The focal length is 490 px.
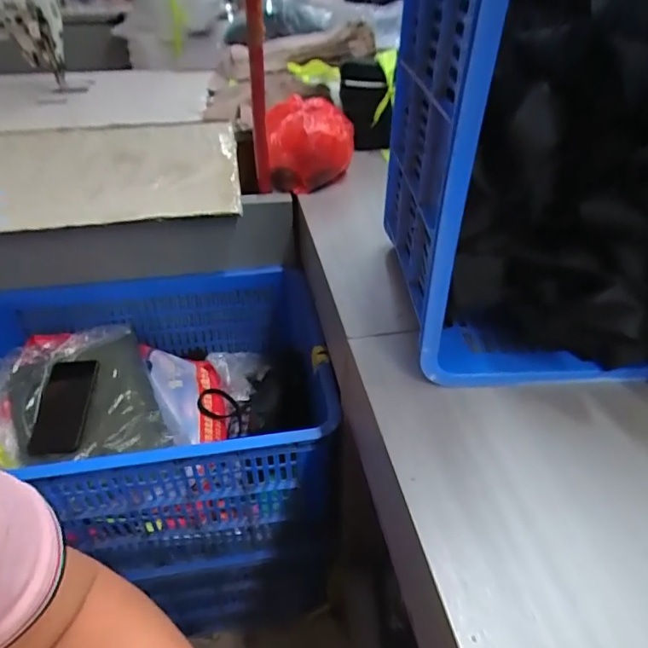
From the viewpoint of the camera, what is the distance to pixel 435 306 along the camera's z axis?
47.8 centimetres

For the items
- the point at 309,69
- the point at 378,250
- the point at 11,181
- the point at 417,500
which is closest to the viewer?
the point at 417,500

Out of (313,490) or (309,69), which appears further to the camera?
(309,69)

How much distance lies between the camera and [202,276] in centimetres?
91.9

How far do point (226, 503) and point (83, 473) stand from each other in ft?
0.74

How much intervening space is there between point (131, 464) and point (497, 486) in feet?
1.41

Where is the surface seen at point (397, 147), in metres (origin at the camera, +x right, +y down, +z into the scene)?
(0.094, -0.225, 0.629)

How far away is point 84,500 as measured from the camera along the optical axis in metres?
0.67

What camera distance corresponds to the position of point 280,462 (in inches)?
27.30

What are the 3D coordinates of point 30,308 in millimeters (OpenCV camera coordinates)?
(-507, -27, 853)

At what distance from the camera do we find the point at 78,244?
782 millimetres

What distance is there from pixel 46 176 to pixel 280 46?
80.8 cm

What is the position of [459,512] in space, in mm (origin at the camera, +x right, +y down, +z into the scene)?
(119, 165, 433)

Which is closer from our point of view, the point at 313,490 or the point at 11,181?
the point at 313,490

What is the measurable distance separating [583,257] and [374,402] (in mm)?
249

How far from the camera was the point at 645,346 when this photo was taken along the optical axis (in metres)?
0.49

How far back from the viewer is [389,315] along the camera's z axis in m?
0.62

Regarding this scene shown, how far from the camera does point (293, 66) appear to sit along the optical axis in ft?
4.18

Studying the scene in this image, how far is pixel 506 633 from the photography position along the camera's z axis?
1.147 feet

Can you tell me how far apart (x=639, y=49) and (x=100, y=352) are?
0.83m

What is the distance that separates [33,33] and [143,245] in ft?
2.44

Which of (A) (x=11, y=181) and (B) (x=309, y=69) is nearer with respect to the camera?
(A) (x=11, y=181)

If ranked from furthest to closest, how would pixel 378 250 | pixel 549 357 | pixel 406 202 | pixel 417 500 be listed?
1. pixel 378 250
2. pixel 406 202
3. pixel 549 357
4. pixel 417 500
